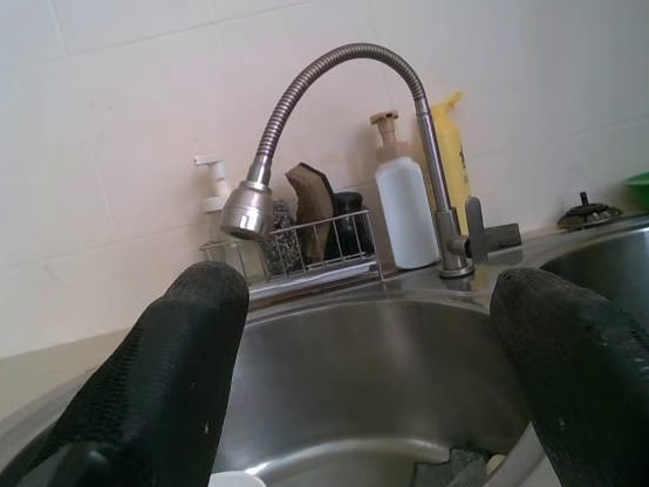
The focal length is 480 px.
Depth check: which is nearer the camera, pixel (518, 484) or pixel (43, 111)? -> pixel (518, 484)
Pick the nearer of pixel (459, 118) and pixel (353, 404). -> pixel (353, 404)
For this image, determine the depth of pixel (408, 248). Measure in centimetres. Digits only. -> 56.7
